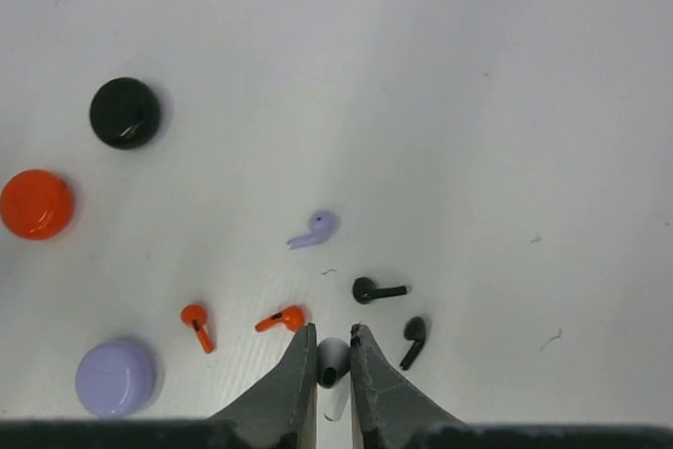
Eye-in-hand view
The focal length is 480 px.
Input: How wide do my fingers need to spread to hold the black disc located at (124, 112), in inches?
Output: ~1.9 in
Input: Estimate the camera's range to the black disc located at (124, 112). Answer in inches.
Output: ~12.3 in
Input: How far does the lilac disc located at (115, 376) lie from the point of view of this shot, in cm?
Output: ~29.2 cm
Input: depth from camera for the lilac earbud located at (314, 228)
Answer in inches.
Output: ~11.5 in
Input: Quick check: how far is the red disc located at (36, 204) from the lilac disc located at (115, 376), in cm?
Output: ~13.1 cm
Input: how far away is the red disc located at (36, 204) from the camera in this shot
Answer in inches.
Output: ~12.4 in
